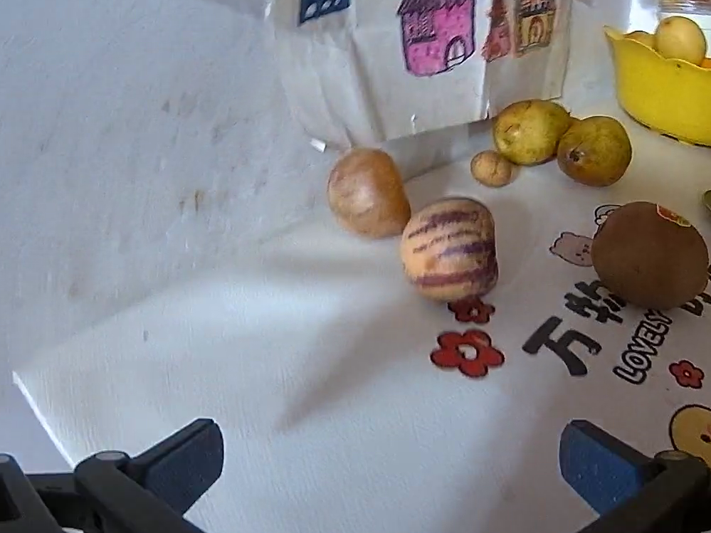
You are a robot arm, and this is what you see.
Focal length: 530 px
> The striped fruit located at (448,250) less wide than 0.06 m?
yes
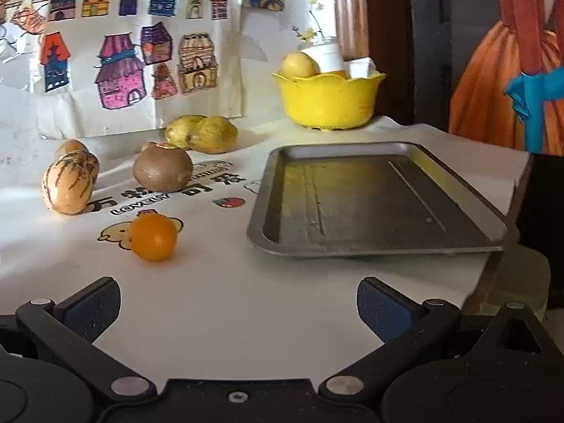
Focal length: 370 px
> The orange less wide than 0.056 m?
yes
